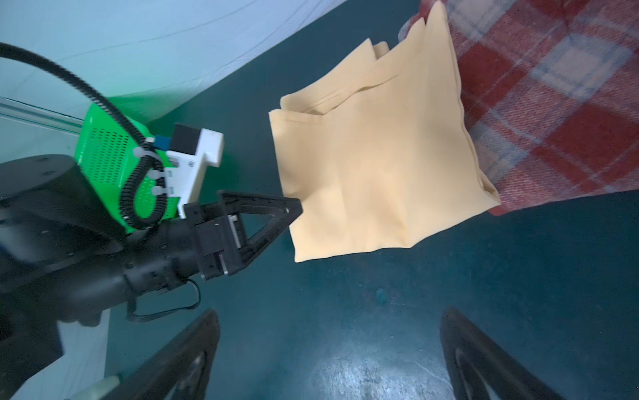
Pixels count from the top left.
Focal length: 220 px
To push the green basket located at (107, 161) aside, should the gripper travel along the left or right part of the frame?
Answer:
left
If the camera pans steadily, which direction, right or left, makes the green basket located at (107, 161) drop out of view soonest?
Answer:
right
